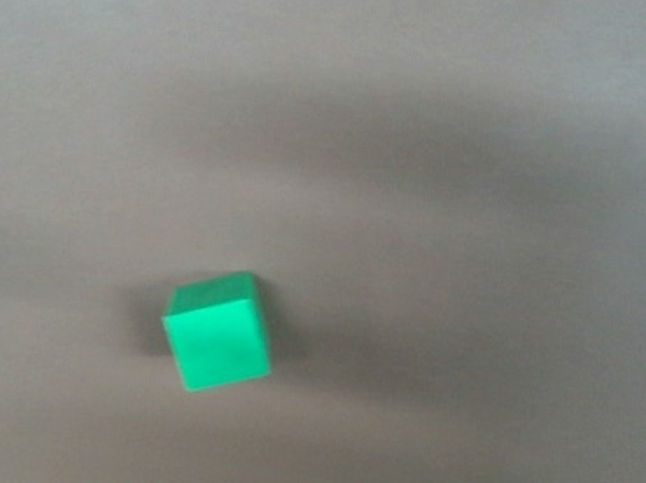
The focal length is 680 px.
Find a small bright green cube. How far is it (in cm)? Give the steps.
Position in the image: (212, 321)
Edge pixels: (205, 280), (227, 382)
Size in pixels = sqrt((227 - 205)^2 + (382 - 280)^2) = 104 px
Actual size: about 4.2 cm
Distance from the camera = focal length * actual size / size in pixels = 680 * 4.2 / 104 = 27.5 cm
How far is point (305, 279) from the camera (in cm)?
28.3
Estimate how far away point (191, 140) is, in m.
0.26
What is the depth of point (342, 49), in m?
0.25
